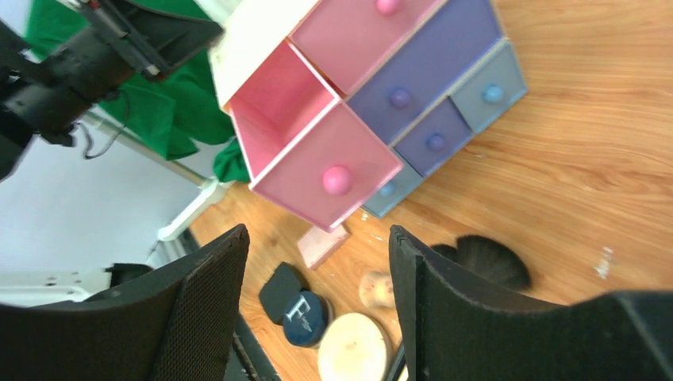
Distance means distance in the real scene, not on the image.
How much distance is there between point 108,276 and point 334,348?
354 millimetres

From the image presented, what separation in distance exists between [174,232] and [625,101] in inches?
31.55

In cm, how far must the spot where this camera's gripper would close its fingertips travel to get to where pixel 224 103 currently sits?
17.5

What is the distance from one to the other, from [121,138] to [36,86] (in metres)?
0.41

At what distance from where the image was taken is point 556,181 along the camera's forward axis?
1.046 feet

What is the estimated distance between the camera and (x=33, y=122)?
1.042ft

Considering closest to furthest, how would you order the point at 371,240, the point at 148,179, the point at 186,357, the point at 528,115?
the point at 186,357
the point at 528,115
the point at 371,240
the point at 148,179

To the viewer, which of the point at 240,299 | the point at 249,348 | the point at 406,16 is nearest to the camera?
the point at 406,16

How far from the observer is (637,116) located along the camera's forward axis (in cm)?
30.1

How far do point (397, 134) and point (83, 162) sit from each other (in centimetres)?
66.1

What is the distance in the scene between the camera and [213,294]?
0.337ft

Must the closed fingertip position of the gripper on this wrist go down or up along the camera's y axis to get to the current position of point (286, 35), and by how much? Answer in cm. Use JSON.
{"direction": "up", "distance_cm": 13.7}

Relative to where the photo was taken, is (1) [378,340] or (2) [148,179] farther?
(2) [148,179]

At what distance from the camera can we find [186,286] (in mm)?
84

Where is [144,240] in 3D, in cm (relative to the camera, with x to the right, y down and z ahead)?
(-45.3, 12.5, 81.2)

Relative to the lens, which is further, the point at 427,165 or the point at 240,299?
the point at 240,299

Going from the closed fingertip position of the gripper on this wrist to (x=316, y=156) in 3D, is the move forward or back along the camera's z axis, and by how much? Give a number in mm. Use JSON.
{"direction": "forward", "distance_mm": 55}

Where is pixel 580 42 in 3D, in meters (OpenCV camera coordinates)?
(0.268, -0.158, 0.366)

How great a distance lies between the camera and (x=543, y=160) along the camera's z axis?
0.34m

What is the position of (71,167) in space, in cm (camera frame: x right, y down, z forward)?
(-52.6, -4.2, 67.8)

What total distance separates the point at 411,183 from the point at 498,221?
0.357 ft

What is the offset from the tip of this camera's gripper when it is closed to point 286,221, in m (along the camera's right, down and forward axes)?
(-0.071, 0.033, 0.403)

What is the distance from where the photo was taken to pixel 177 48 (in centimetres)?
36.3

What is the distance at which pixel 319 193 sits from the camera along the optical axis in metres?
0.22

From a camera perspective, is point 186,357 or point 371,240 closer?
point 186,357

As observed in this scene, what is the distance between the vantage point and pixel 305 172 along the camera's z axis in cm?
20.8

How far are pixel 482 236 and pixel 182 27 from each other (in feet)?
1.24
